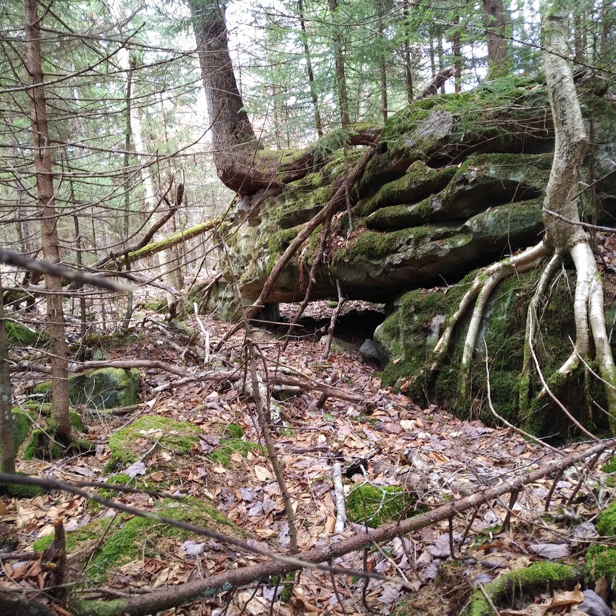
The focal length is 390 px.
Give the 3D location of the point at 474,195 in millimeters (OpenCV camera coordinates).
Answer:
(2524, -1705, 5879)

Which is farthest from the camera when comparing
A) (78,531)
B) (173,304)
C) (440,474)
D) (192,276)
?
(192,276)

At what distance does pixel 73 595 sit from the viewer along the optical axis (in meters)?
1.75

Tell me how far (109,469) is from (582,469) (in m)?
3.65

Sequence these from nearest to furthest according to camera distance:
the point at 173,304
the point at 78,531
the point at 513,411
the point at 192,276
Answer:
the point at 78,531 → the point at 513,411 → the point at 173,304 → the point at 192,276

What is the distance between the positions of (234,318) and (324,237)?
132 inches

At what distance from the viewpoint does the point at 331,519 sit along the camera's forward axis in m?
3.16

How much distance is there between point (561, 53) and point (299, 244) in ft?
16.3

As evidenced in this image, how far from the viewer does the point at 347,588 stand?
2422mm

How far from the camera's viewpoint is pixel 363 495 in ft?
10.3

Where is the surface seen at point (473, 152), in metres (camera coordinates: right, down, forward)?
(2.61, -2.46, 6.12)

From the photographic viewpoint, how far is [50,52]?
12.2ft

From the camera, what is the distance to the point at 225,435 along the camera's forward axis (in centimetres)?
431

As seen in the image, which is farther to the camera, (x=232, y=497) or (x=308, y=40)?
(x=308, y=40)

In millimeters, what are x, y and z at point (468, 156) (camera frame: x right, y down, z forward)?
(2526, -2381, 6090)

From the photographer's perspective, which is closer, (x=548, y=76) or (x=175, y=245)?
(x=548, y=76)

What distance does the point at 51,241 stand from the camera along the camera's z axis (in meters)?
3.53

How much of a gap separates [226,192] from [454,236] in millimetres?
14972

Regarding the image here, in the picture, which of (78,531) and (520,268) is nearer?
(78,531)

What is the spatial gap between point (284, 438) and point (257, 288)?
5.53 m

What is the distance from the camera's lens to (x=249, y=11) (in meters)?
8.23

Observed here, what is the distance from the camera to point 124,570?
2.30 m

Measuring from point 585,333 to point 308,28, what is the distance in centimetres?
797
